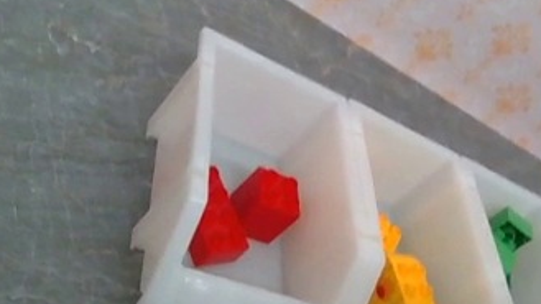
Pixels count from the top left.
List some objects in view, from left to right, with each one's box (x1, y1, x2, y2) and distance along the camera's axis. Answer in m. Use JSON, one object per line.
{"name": "red toy brick", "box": [189, 166, 248, 266], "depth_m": 0.401}
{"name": "red toy brick", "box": [232, 168, 301, 243], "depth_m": 0.423}
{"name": "yellow toy brick", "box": [380, 214, 401, 255], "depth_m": 0.533}
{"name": "green toy brick", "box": [488, 207, 533, 279], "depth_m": 0.570}

